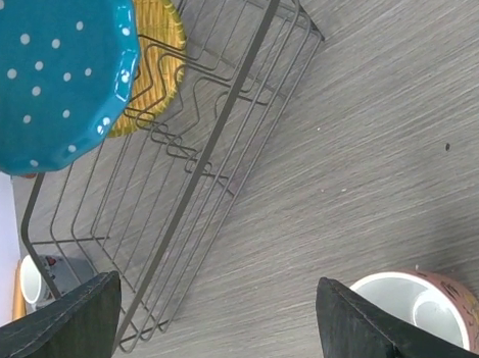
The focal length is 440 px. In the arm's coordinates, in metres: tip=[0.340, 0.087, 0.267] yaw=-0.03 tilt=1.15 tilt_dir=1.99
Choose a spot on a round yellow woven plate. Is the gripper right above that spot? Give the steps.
Round yellow woven plate: at (159, 24)
Where the gripper would land: (398, 279)
Gap right in the image ≈ -0.267 m
Gap up in the image ≈ 0.273 m
Image right, in the arm's axes = (cos(yaw), sin(yaw)) = (cos(-0.03), sin(-0.03)) = (1.000, -0.030)
Image up, in the arm's axes = (-sin(yaw), cos(yaw)) = (0.030, 1.000)
Move = gap right × image right + gap up × image up = -0.267 × (1.000, -0.030) + 0.273 × (0.030, 1.000) = (-0.259, 0.281) m
Goal = tip + move = (0.340, 0.087) + (-0.259, 0.281) = (0.081, 0.368) m
Distance to move = √((-0.259)² + 0.281²) = 0.382 m
Lined up (within 0.02 m)? 0.382 ≥ 0.02, so no
